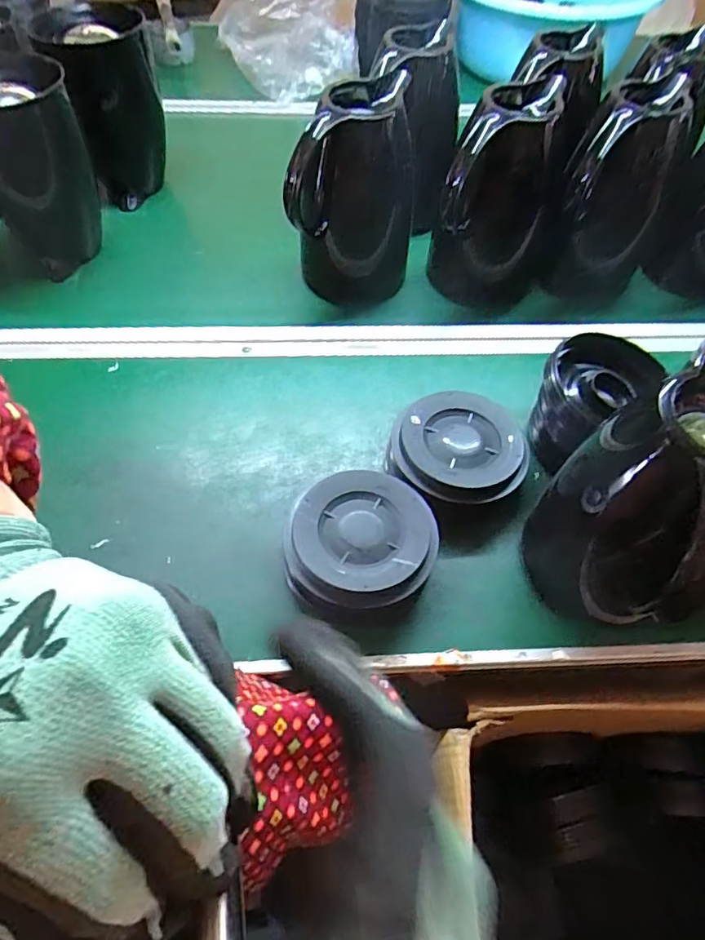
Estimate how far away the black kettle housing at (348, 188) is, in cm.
60.7
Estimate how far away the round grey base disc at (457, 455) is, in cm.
50.9
